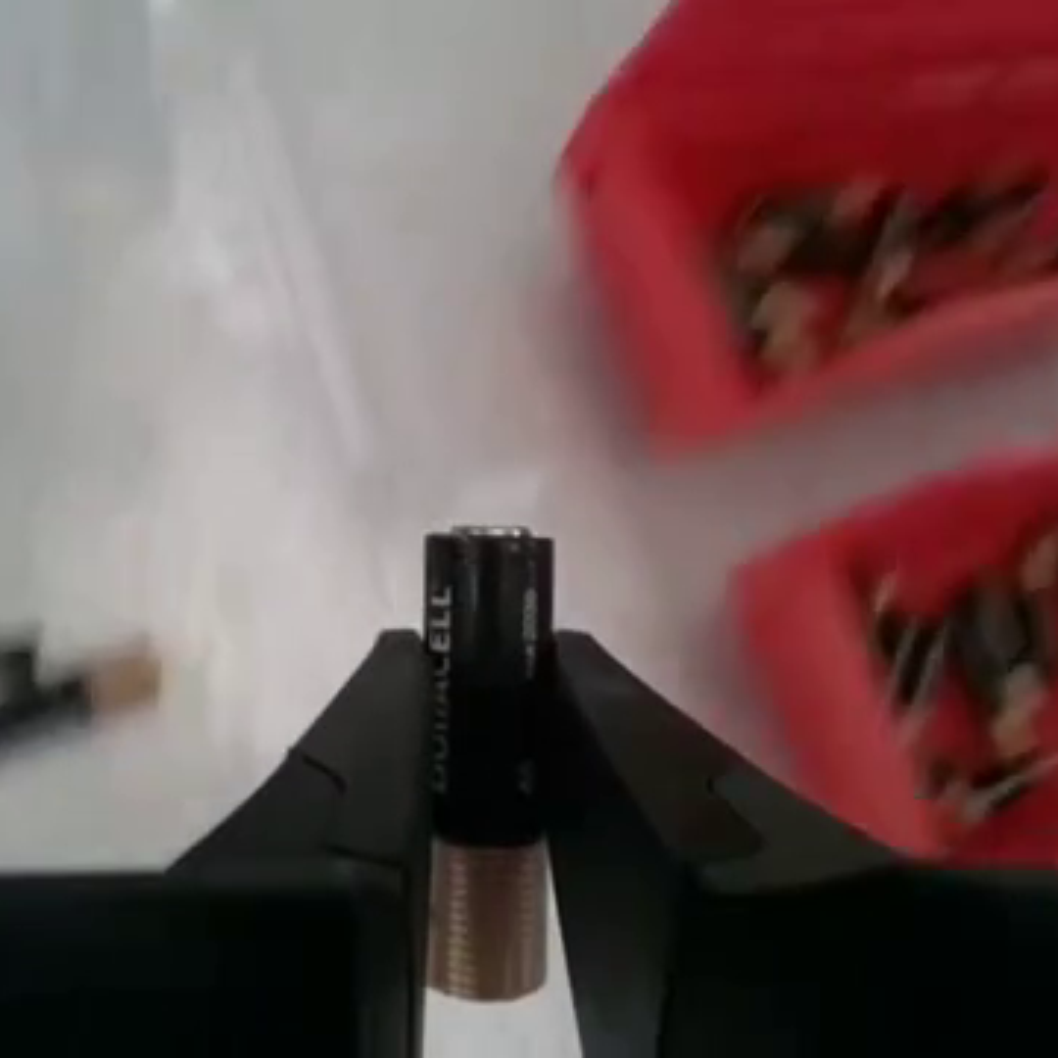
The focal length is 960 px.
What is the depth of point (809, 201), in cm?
32.0
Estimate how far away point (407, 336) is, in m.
0.28
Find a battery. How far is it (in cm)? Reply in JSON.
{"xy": [486, 562], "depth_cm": 10.0}
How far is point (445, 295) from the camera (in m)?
0.29
